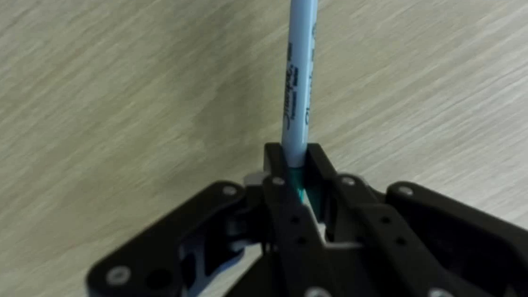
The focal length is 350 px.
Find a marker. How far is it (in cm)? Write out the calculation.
Position in the image: (300, 61)
Endpoints: (285, 80), (311, 82)
Span in pixels = √((311 − 285)² + (82 − 80)²) = 26 px
Real span ≈ 1.1 cm
Distance = focal length × real span / span in pixels = 350 × 1.1 / 26 = 14.8 cm
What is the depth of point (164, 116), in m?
0.173
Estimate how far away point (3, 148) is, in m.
0.171
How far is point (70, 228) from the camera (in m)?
0.190
